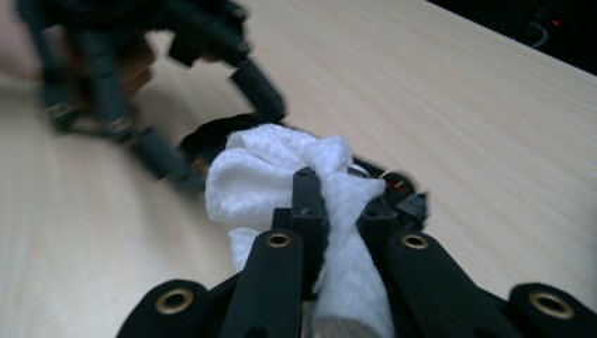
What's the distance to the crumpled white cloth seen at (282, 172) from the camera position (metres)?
Around 0.094 metres.

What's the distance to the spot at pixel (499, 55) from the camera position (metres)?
Around 0.364 metres.

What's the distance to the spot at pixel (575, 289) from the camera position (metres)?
Around 0.166 metres.

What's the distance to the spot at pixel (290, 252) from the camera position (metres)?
Around 0.064 metres.

